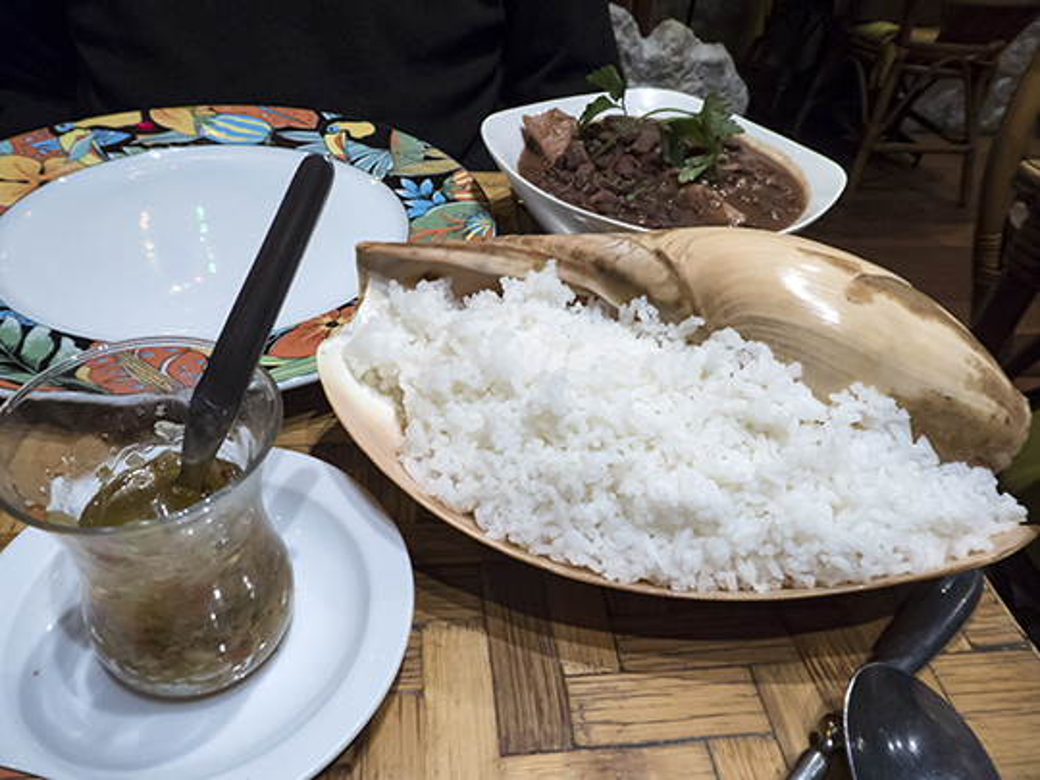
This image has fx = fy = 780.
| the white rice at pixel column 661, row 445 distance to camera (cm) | 23.5 |
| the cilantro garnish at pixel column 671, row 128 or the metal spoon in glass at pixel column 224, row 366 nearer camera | metal spoon in glass |
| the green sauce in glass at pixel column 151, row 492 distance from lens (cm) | 21.0 |
